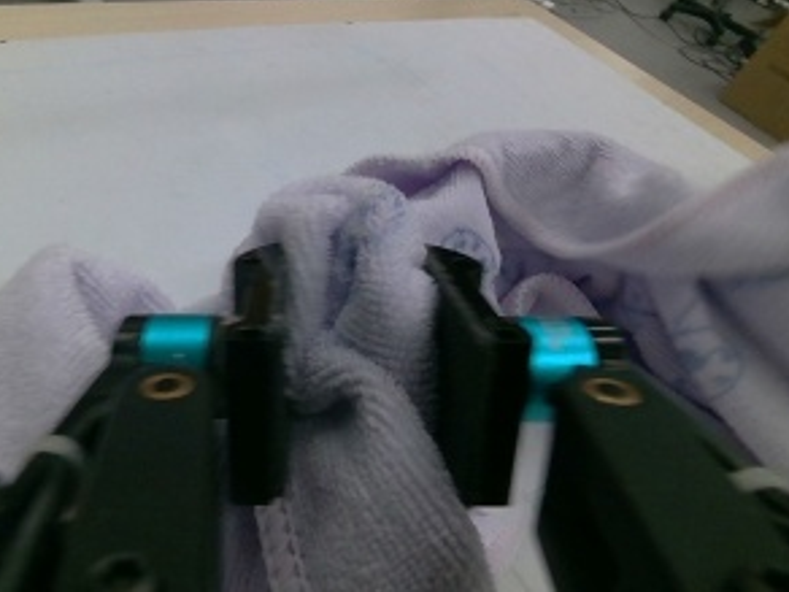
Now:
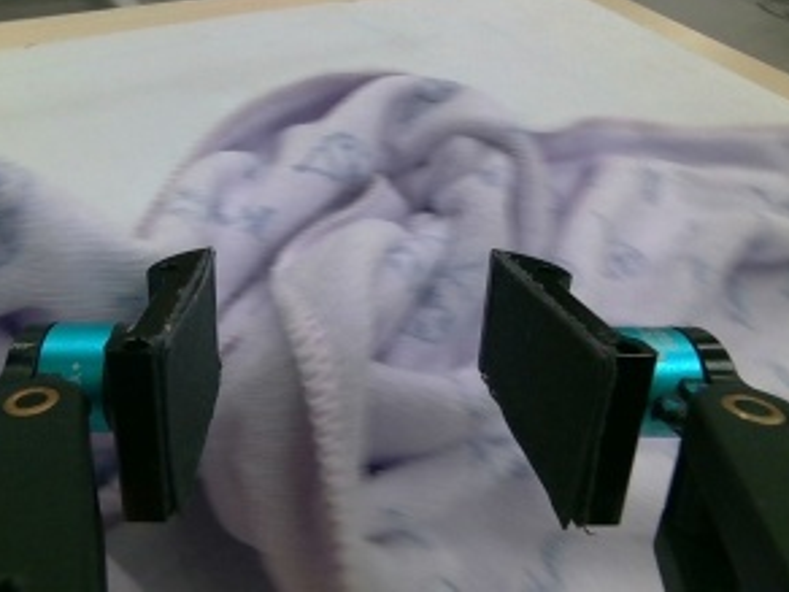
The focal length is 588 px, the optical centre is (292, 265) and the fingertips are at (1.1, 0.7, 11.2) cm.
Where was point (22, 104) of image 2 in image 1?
out of view
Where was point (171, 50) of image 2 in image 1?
[165, 61]
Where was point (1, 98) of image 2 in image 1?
out of view
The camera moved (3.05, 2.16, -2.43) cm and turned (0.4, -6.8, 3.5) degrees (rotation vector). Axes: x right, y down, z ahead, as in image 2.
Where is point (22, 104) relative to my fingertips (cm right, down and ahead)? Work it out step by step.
Same point in image 1: out of view, so can't triangulate
Estimated depth ≈ 25.7 cm
Right of the camera = (x - centre x) · depth / focal length = (22 - 292) · 25.7 / 588 = -11.8 cm
Down from the camera = (y - centre y) · depth / focal length = (104 - 265) · 25.7 / 588 = -7.0 cm
Offset = (right, down, depth) - fingertips = (-11.8, -7.0, 25.7) - (1.1, 0.7, 11.2) = (-12.9, -7.7, 14.5) cm
Is that point where the fingertips would close? no
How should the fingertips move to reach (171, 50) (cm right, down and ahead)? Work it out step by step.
Same point in image 1: (165, 61)
Lens distortion: small
Without the rotation = (165, 61) rotated by (-0.4, 6.8, -3.5) degrees = (225, 75)
Disparity in x = 225 - 171 = 54 px
Pixels from centre = 225 - 292 = -67 px
Depth = (focal length · move right - pixels from centre · move ahead) / disparity = (588 · 3.05 - (-67) · (-2.43)) / 54 = (1793.4 - 162.81) / 54 = 1630.59 / 54 = 30.2 cm
Right of the camera = (x - centre x) · depth / focal length = (171 - 292) · 30.2 / 588 = -6.2 cm
Down from the camera = (y - centre y) · depth / focal length = (50 - 265) · 30.2 / 588 = -11.0 cm
Offset = (right, down, depth) - fingertips = (-6.2, -11.0, 30.2) - (1.1, 0.7, 11.2) = (-7.3, -11.7, 19.0) cm
Is that point where the fingertips would close? no
